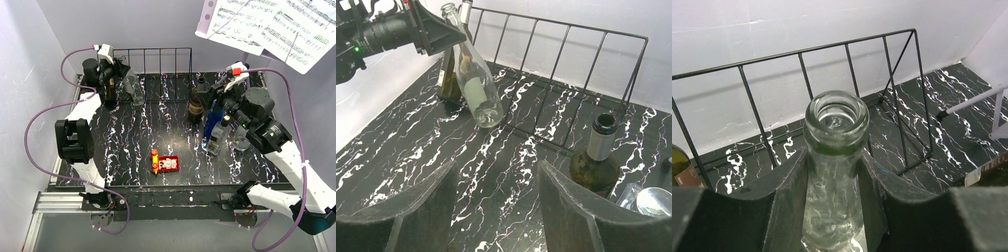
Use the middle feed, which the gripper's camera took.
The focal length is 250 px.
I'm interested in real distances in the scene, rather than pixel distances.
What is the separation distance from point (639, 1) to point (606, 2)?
0.213 feet

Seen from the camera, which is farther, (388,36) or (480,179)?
(480,179)

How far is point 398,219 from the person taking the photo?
0.212ft

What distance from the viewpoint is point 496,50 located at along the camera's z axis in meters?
0.834

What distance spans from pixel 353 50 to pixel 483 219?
407 millimetres

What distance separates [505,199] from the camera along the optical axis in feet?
1.800

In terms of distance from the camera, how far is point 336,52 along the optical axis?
38.5 cm

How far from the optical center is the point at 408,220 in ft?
0.226

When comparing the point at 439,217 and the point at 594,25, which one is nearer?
the point at 439,217

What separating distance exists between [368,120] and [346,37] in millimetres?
442

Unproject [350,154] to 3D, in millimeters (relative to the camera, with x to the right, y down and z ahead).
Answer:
(-450, 83, 704)

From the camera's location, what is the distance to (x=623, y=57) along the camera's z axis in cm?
60.9

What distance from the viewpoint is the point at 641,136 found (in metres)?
0.600

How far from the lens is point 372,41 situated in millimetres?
424

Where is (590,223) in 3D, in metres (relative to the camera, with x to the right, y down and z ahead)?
(0.022, 0.025, 0.063)

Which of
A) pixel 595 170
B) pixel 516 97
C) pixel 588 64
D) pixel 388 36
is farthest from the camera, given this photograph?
pixel 516 97

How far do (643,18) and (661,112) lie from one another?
0.803 ft

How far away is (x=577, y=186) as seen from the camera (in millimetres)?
102

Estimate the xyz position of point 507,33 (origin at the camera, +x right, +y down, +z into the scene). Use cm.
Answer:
(1.1, -28.2, 76.3)

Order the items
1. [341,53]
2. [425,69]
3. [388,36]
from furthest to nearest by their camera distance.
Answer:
[425,69]
[388,36]
[341,53]

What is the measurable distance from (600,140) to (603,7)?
0.396m

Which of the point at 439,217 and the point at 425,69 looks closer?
the point at 439,217

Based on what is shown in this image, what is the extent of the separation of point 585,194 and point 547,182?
0.029 metres
